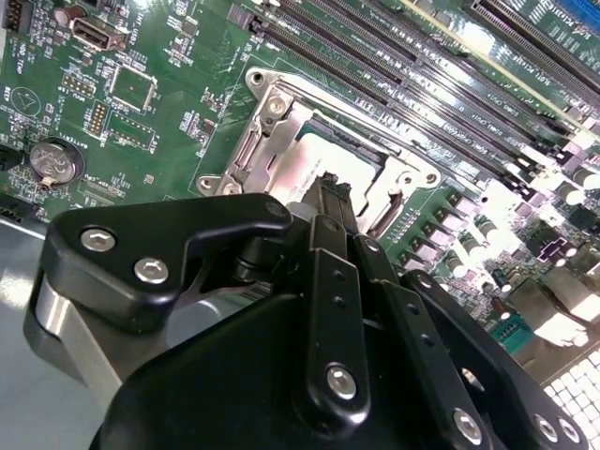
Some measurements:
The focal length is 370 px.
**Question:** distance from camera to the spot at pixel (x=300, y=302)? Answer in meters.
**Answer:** About 0.087 metres.

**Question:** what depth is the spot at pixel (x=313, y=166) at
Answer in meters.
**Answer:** About 0.168 metres.

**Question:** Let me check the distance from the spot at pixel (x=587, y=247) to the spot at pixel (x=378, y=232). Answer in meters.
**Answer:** About 0.116 metres.

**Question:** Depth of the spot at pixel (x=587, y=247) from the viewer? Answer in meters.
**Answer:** About 0.197 metres.

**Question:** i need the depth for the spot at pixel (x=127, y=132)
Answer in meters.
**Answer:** About 0.168 metres.

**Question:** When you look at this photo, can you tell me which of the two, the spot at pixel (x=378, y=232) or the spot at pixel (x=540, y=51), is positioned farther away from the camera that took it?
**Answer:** The spot at pixel (x=378, y=232).

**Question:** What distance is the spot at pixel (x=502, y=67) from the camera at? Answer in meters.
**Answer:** About 0.153 metres.

